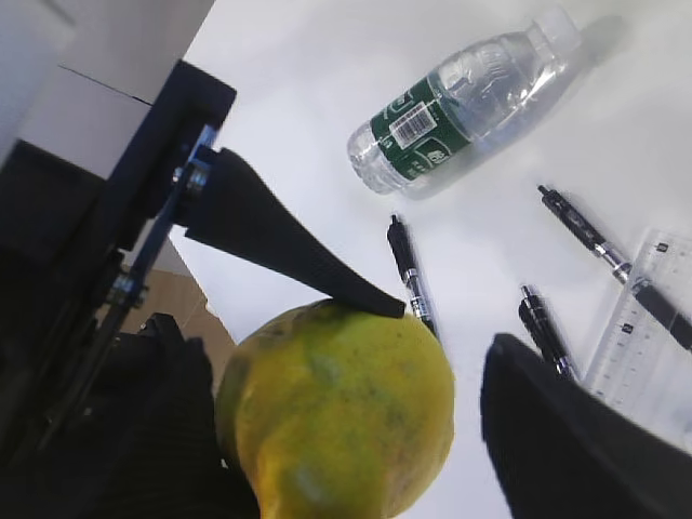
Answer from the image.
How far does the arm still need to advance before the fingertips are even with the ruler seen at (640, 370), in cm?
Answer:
14.4 centimeters
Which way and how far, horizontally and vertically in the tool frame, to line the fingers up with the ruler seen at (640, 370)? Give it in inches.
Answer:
right by 6.8 inches / down by 4.8 inches
